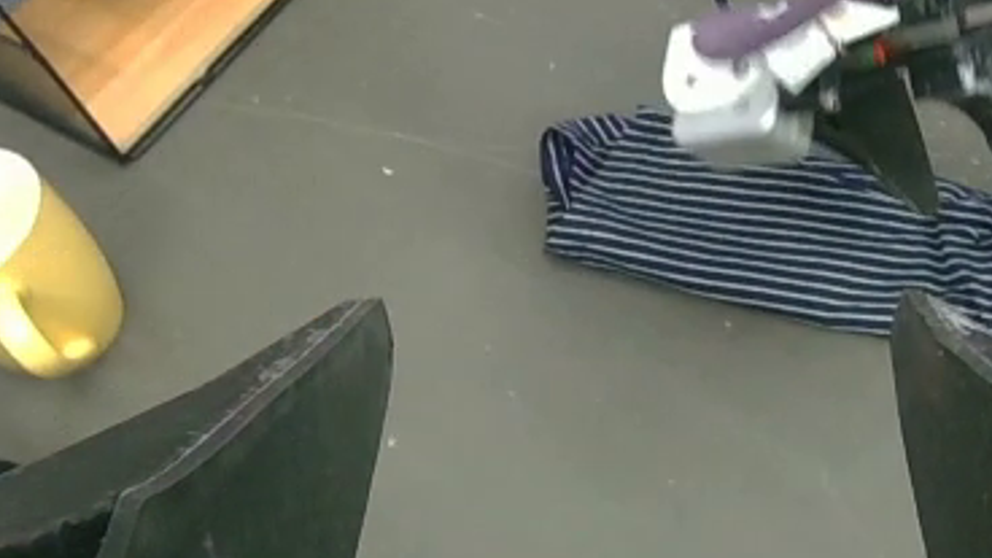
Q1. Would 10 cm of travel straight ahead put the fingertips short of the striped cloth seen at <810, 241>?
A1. yes

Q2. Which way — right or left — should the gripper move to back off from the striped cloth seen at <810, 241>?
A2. left

